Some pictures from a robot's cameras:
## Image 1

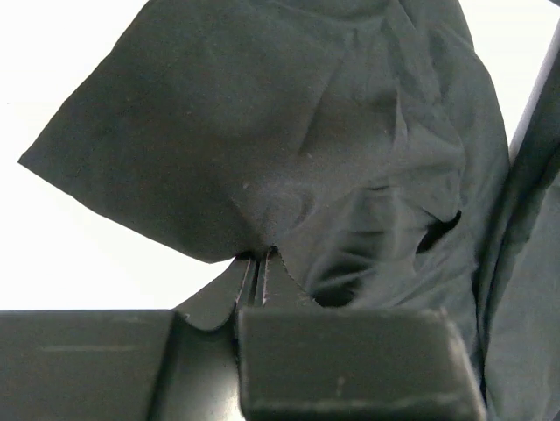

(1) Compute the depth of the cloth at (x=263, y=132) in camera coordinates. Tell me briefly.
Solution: Somewhere near 19.4 cm.
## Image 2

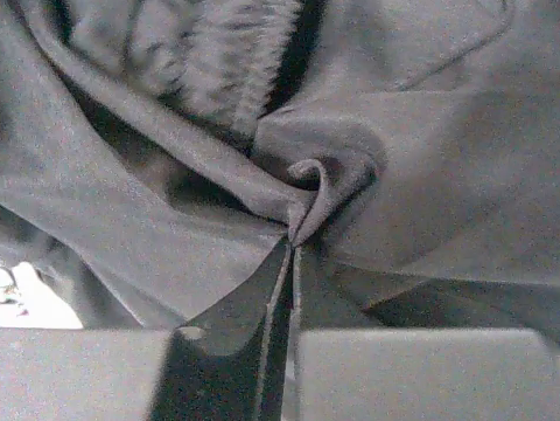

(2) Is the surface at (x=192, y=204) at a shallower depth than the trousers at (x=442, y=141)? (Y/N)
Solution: N.
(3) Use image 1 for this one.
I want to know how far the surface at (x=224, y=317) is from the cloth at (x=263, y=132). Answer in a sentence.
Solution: The distance is about 13.9 cm.
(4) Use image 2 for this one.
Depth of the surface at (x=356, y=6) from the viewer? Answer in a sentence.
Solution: I'd say 13.5 cm.
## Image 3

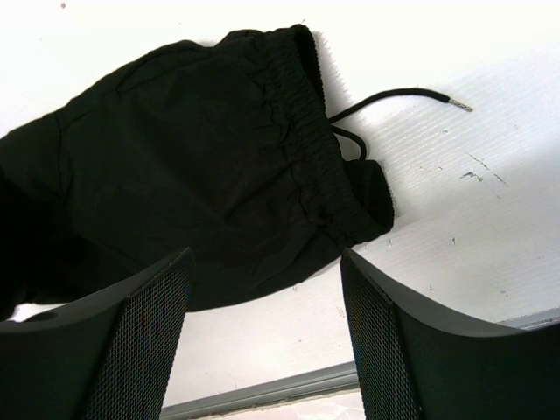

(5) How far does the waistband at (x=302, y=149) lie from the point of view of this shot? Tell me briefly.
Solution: About 25.5 cm.
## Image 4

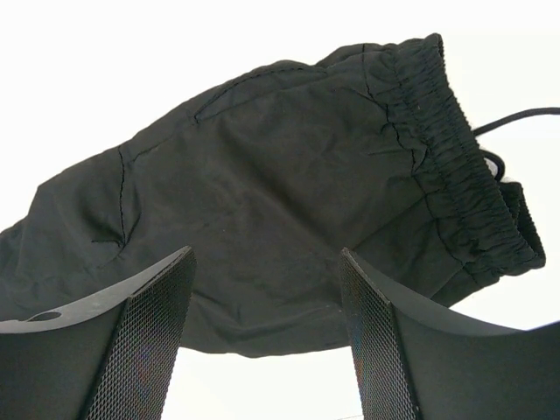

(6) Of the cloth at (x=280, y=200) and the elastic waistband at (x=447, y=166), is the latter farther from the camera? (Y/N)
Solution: N.
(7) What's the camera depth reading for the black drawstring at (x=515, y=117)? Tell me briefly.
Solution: 23.1 cm, roughly.
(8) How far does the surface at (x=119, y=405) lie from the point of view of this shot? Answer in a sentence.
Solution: I'd estimate 8.2 cm.
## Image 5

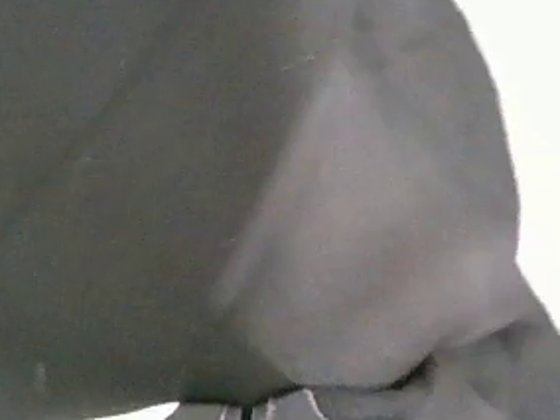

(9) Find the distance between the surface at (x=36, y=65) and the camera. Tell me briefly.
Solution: Depth: 16.3 cm.
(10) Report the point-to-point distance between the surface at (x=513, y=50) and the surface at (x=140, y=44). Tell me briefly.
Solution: approx 16.2 cm
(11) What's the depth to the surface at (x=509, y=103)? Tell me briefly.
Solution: Estimated at 28.9 cm.
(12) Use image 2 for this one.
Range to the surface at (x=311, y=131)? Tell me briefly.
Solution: Around 14.1 cm.
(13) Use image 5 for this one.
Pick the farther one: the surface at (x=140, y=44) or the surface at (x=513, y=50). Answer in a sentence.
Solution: The surface at (x=513, y=50) lies farther out.
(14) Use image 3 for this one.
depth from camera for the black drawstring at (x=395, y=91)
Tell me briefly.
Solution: Somewhere near 25.7 cm.
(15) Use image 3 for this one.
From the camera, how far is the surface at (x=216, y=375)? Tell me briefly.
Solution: Maybe 46.5 cm.
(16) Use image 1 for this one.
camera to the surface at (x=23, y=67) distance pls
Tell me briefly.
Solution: 18.9 cm from the camera.
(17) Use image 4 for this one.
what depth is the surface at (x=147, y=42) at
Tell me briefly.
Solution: Around 31.7 cm.
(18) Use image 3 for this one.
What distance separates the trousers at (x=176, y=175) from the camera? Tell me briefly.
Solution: Around 30.2 cm.
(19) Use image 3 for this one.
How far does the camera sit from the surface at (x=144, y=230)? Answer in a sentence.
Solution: The surface at (x=144, y=230) sits about 34.9 cm away.
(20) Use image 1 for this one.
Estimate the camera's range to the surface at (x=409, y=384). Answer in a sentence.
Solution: That's 3.0 cm.
